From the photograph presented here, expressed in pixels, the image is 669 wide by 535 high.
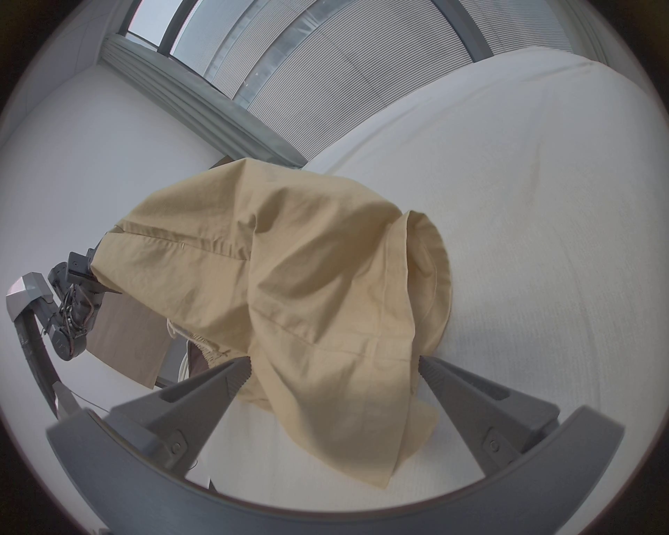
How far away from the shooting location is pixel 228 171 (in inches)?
5.36

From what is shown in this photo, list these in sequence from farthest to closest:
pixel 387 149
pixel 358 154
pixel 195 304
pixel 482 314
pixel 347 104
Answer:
pixel 347 104, pixel 358 154, pixel 387 149, pixel 195 304, pixel 482 314

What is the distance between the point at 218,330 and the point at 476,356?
0.209 m

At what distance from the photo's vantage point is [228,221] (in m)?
0.155

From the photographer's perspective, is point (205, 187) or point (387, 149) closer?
point (205, 187)

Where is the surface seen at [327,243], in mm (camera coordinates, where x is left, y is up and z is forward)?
(4, 16, 115)

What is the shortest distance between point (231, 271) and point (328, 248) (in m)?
0.105

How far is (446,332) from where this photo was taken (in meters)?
0.111

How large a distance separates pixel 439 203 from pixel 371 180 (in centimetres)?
17.0

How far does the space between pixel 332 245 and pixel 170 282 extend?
0.574 ft

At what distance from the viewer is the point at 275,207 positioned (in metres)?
0.117

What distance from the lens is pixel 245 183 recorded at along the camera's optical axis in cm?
13.2

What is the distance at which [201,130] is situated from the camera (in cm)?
87.7

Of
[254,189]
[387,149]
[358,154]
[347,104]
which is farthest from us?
[347,104]

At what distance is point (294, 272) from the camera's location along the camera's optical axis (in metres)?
0.113

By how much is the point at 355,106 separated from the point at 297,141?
0.467 m

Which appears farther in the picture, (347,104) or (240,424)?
(347,104)

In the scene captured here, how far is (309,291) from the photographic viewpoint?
0.385 feet

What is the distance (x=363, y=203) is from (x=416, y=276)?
7.5 cm

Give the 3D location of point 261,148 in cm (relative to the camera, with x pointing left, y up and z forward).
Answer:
(48.7, 80.9, 103.1)

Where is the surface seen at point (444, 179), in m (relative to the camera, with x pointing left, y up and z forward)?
(-0.137, 0.109, 0.188)

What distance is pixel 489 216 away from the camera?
0.127m

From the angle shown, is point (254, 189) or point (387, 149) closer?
point (254, 189)
